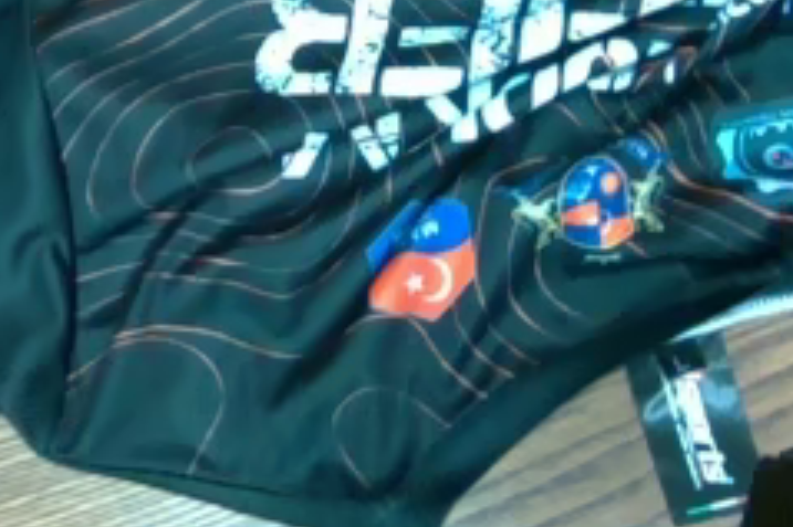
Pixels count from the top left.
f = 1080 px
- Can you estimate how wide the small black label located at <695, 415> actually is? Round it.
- My estimate is 3 cm.
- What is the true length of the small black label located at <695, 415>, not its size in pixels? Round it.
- Probably 5 cm.
